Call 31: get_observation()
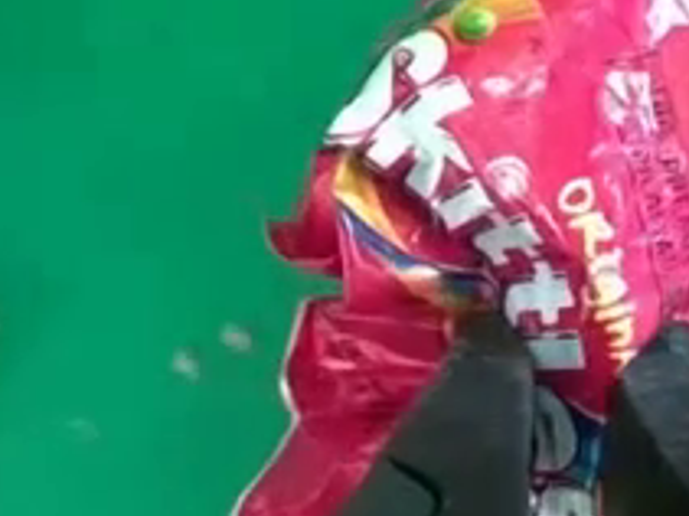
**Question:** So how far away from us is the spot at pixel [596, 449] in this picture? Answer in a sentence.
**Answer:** Looking through the camera, the spot at pixel [596, 449] is about 0.099 m away.

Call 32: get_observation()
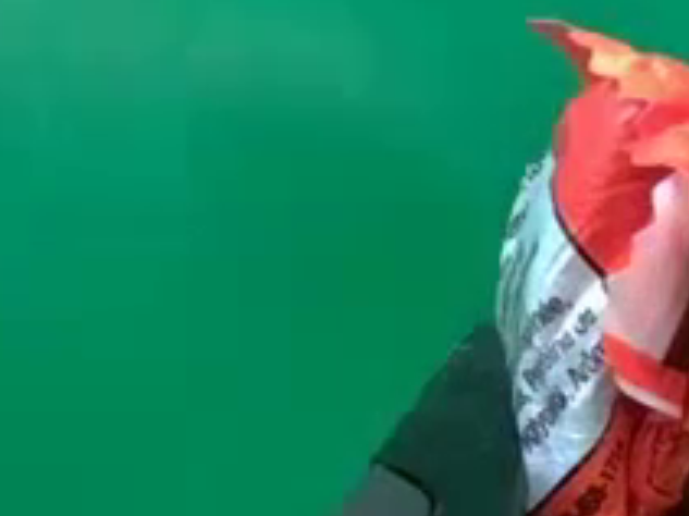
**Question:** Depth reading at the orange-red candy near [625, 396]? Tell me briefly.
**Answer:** The depth of the orange-red candy near [625, 396] is 0.073 m.

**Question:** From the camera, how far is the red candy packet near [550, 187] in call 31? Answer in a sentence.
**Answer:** Seen from the camera, the red candy packet near [550, 187] in call 31 lies at a depth of 0.098 m.

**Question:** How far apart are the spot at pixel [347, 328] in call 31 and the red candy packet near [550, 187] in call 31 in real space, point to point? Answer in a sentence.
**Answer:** The spot at pixel [347, 328] in call 31 and the red candy packet near [550, 187] in call 31 sit about 0.026 m from each other.

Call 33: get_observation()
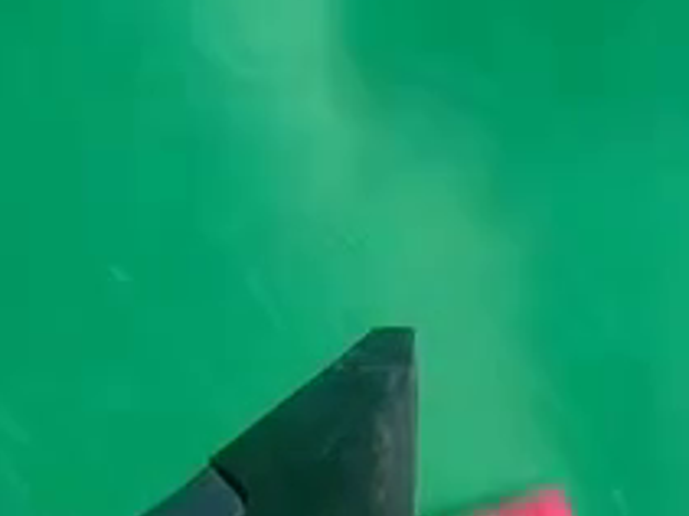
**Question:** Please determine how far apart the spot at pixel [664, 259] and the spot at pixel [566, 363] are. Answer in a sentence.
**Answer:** Going straight from the spot at pixel [664, 259] to the spot at pixel [566, 363] covers 0.040 m.

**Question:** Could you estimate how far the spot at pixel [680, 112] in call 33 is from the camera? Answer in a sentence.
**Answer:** In camera coordinates, the spot at pixel [680, 112] in call 33 has a depth of 0.263 m.

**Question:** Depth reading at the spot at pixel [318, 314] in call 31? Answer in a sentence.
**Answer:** The distance between the lens and the spot at pixel [318, 314] in call 31 is 0.111 m.

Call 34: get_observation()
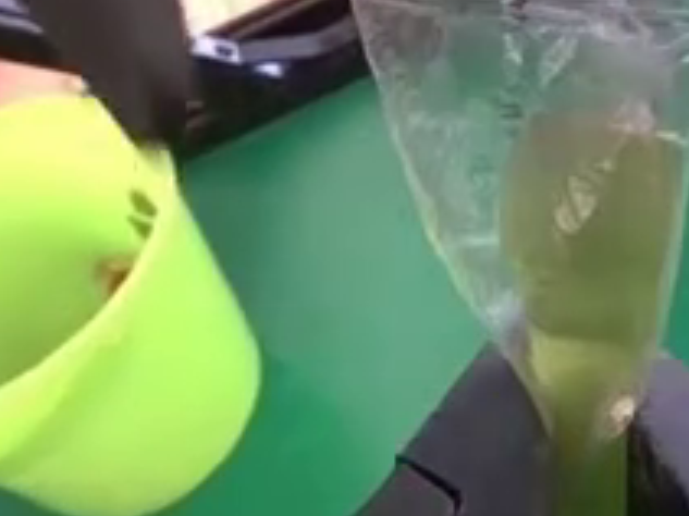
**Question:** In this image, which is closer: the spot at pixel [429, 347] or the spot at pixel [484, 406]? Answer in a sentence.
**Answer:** Measured from the camera, the closer of the spot at pixel [429, 347] and the spot at pixel [484, 406] is the spot at pixel [484, 406].

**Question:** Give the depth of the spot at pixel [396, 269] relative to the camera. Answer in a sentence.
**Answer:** The spot at pixel [396, 269] has a depth from the camera of 0.472 m.

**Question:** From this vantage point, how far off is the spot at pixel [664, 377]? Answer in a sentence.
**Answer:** The distance between the lens and the spot at pixel [664, 377] is 0.089 m.

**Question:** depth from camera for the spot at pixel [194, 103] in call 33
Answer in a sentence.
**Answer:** The z-distance from the camera to the spot at pixel [194, 103] in call 33 is 0.279 m.

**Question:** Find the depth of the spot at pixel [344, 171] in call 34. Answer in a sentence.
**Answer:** Seen from the camera, the spot at pixel [344, 171] in call 34 lies at a depth of 0.522 m.

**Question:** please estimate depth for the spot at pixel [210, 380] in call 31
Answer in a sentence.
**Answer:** The spot at pixel [210, 380] in call 31 has a depth from the camera of 0.122 m.

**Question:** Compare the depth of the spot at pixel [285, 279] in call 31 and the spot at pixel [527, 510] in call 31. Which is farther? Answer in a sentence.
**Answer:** Of the spot at pixel [285, 279] in call 31 and the spot at pixel [527, 510] in call 31, the more distant from the viewpoint is the spot at pixel [285, 279] in call 31.

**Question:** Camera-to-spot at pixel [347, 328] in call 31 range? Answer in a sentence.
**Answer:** Looking through the camera, the spot at pixel [347, 328] in call 31 is about 0.109 m away.

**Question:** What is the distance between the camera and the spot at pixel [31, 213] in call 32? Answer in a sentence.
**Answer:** The estimated depth of the spot at pixel [31, 213] in call 32 from the camera is 0.199 m.

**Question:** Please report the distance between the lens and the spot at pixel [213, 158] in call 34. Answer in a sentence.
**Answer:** The spot at pixel [213, 158] in call 34 has a depth from the camera of 0.564 m.

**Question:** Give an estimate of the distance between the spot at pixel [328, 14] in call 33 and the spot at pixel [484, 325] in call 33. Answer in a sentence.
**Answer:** distance from the spot at pixel [328, 14] in call 33 to the spot at pixel [484, 325] in call 33 is roughly 0.092 m

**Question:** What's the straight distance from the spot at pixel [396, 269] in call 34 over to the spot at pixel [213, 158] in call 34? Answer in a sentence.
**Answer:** Measured in 3D, the distance from the spot at pixel [396, 269] in call 34 to the spot at pixel [213, 158] in call 34 is 0.140 m.

